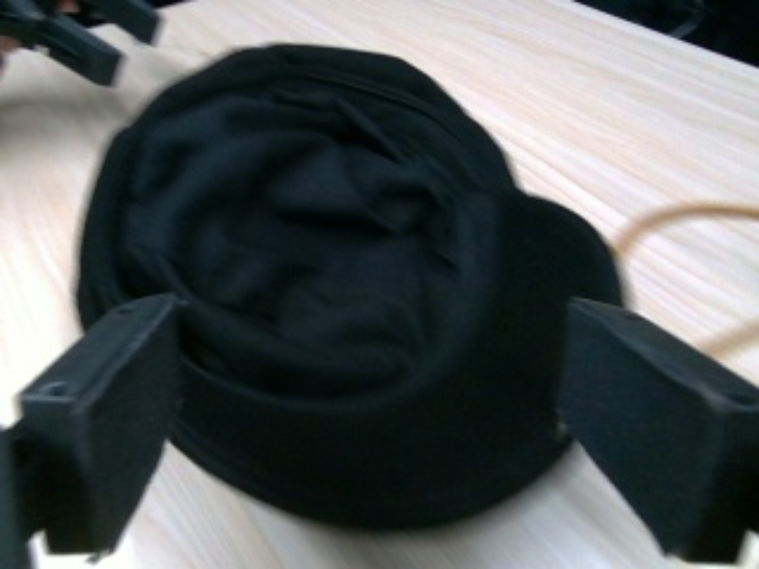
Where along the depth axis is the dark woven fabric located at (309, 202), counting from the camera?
I'd say 24.0 cm.
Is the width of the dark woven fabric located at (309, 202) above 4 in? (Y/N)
Y
